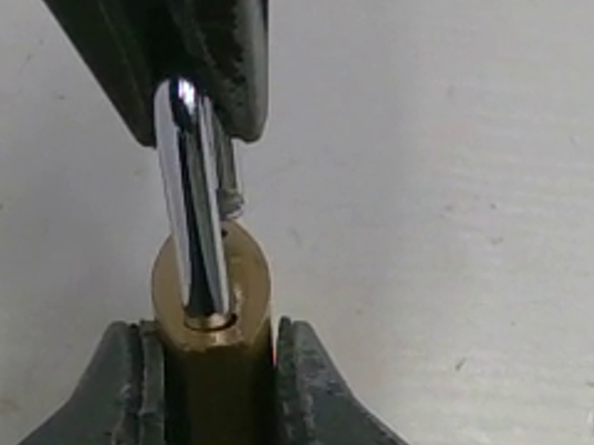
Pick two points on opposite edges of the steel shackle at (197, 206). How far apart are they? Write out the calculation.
Physical size ≈ 3.3 cm
Endpoints: (188, 82), (207, 327)
Size in pixels = sqrt((207 - 188)^2 + (327 - 82)^2) = 246 px
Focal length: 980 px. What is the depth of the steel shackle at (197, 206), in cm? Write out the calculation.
Depth = focal length * physical size / size in pixels = 980 * 3.3 / 246 = 13.1 cm
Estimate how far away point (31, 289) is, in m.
0.20
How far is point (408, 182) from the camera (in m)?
0.20
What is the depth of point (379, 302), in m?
0.19
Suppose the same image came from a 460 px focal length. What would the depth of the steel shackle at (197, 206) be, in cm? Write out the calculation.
Depth = focal length * physical size / size in pixels = 460 * 3.3 / 246 = 6.2 cm
